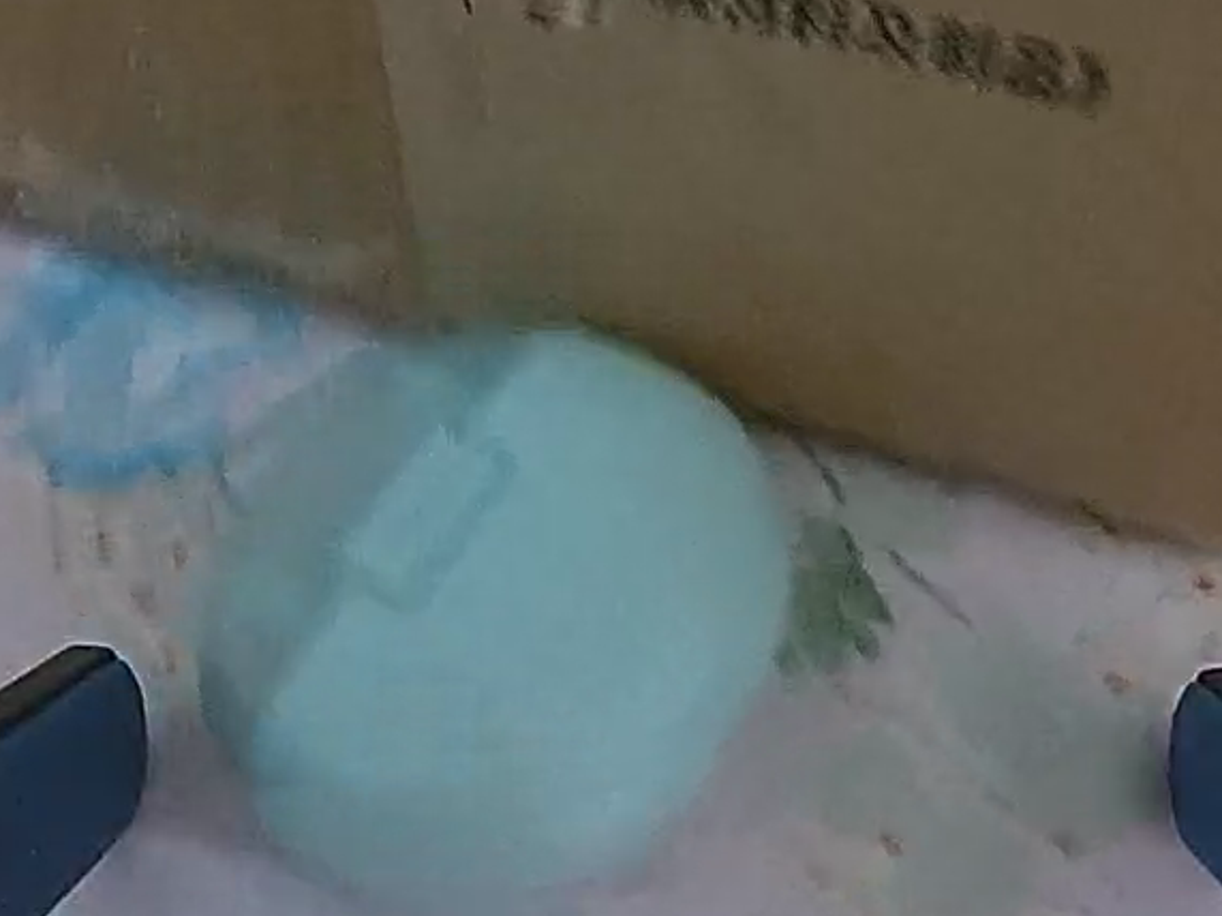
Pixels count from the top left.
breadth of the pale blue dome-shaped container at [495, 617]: 2 in
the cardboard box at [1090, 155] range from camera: 5 in
